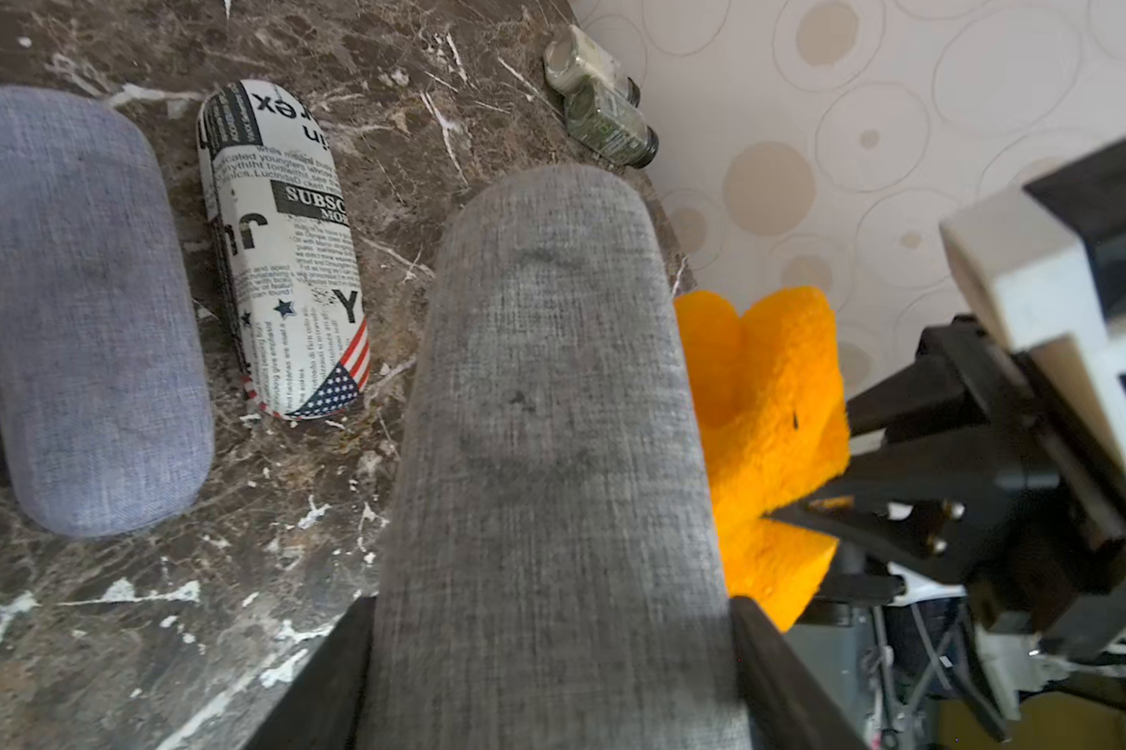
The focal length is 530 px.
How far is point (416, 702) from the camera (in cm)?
7.4
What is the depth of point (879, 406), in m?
0.199
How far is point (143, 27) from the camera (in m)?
0.264
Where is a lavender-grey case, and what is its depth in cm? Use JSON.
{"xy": [78, 306], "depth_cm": 18.5}
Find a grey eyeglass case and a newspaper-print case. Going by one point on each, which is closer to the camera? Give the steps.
Grey eyeglass case: at (552, 388), depth: about 10.1 cm
Newspaper-print case: at (282, 256), depth: about 24.2 cm
Depths: 10.1 < 24.2
Closer: grey eyeglass case
